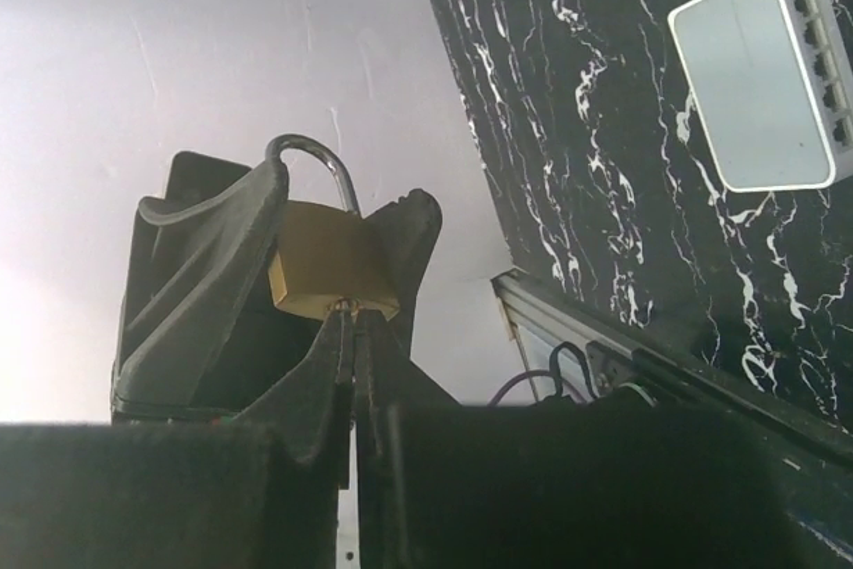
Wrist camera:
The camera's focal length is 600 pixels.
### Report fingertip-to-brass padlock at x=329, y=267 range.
It measures 1.3 centimeters.

